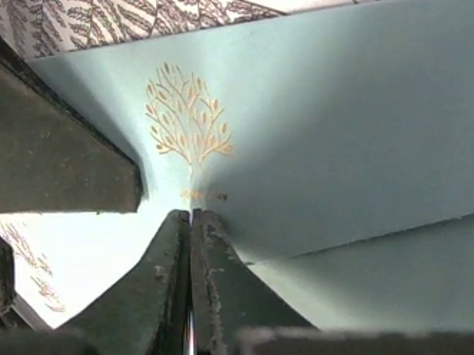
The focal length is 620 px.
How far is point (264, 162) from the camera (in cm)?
12.8
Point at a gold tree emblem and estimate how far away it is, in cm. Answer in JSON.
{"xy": [188, 132], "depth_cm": 14.5}
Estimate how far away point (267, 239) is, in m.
0.137
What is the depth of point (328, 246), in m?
0.123
